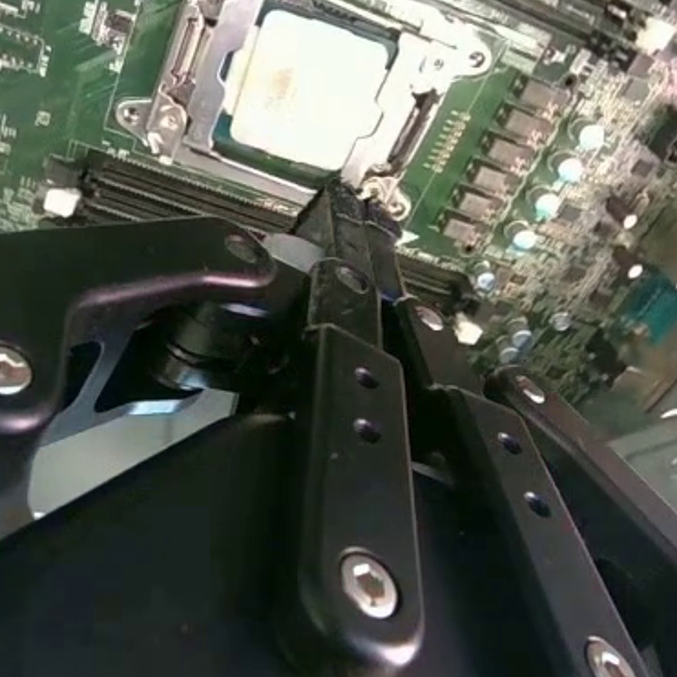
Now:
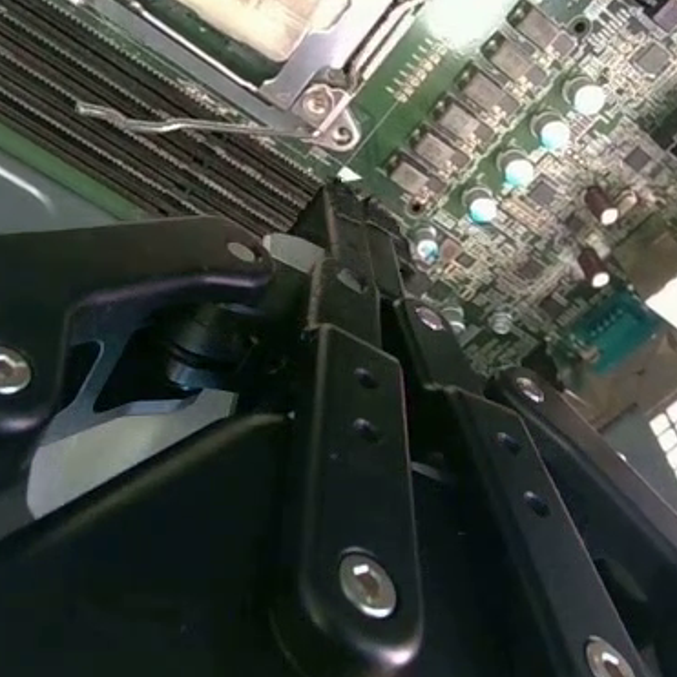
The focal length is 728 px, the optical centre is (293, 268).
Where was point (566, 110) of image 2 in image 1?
[574, 145]
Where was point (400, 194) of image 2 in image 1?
[453, 242]
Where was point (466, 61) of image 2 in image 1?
[483, 129]
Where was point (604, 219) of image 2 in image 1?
[626, 225]
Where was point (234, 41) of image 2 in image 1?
[296, 161]
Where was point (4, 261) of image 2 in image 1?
on the gripper
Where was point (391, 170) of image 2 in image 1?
[442, 226]
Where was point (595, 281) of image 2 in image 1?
[631, 273]
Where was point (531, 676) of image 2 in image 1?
on the gripper
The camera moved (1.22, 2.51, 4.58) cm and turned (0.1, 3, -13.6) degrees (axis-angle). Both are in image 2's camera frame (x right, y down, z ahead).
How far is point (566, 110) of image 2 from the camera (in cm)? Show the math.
In image 1: (574, 145)
Lens distortion: small
Corrected for the turn = (574, 145) rotated by (-0.1, -3, 13.6) degrees = (552, 212)
Parallax in y = 212 - 110 = 102 px
Pixels from centre = 212 - 268 = -56 px
Depth = (focal length × move down - pixels from centre × move ahead) / parallax = (728 × 2.51 - (-56) × 4.58) / 102 = (1827.28 - (-256.48)) / 102 = 2083.76 / 102 = 20.4 cm
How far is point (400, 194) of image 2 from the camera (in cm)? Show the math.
In image 1: (453, 242)
Lens distortion: small
Corrected for the turn = (453, 242) rotated by (-0.1, -3, 13.6) degrees = (415, 277)
Parallax in y = 277 - 194 = 83 px
Pixels from centre = 277 - 268 = 9 px
Depth = (focal length × move down - pixels from centre × move ahead) / parallax = (728 × 2.51 - 9 × 4.58) / 83 = (1827.28 - 41.22) / 83 = 1786.06 / 83 = 21.5 cm
